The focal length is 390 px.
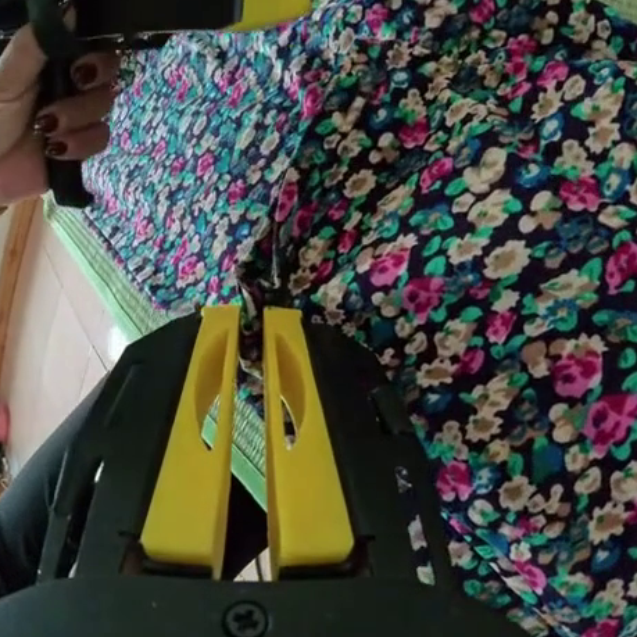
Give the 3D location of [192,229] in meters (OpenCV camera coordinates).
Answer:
(-0.086, -0.062, 0.258)

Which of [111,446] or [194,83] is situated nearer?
[111,446]

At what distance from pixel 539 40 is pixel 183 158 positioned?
0.801ft

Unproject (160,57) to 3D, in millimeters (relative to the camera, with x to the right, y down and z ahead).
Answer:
(-142, -253, 310)

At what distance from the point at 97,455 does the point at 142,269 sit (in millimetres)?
241

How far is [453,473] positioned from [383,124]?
154mm

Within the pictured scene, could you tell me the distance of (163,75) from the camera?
0.991 feet

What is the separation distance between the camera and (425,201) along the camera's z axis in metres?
0.16

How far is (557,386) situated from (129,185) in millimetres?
341

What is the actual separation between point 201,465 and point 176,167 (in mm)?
266

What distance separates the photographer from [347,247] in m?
0.18

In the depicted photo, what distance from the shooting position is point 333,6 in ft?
0.63

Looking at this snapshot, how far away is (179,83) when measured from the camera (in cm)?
29.4

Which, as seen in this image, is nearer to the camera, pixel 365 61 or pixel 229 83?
pixel 365 61

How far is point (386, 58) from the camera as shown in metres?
0.18

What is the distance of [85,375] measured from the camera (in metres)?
1.60

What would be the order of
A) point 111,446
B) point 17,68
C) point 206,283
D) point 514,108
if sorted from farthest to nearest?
point 206,283 > point 514,108 > point 17,68 > point 111,446

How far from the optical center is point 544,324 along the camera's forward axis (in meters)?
0.12

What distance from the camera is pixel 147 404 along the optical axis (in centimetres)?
7.9

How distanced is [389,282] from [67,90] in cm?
15.6

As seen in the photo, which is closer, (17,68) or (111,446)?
(111,446)

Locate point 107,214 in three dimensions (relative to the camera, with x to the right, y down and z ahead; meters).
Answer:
(-0.202, -0.103, 0.339)

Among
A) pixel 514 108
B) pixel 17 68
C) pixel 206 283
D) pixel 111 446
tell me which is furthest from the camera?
pixel 206 283
